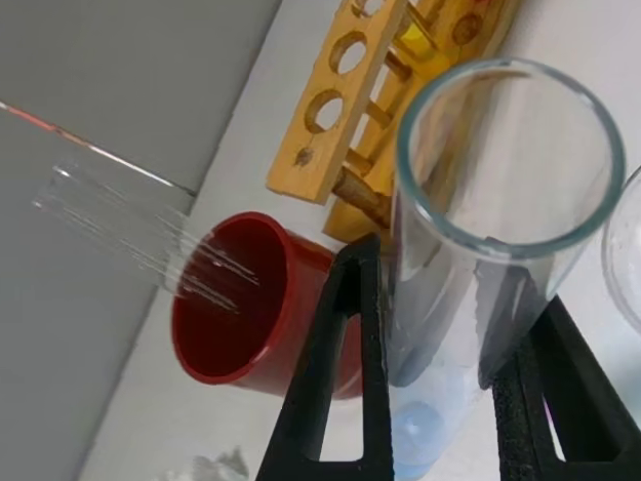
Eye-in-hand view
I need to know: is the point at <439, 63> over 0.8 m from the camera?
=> No
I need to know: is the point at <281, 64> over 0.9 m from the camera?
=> No
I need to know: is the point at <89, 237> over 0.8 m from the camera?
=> No
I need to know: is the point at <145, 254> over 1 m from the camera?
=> No
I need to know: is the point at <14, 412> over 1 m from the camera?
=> No
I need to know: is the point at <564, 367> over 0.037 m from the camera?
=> Yes
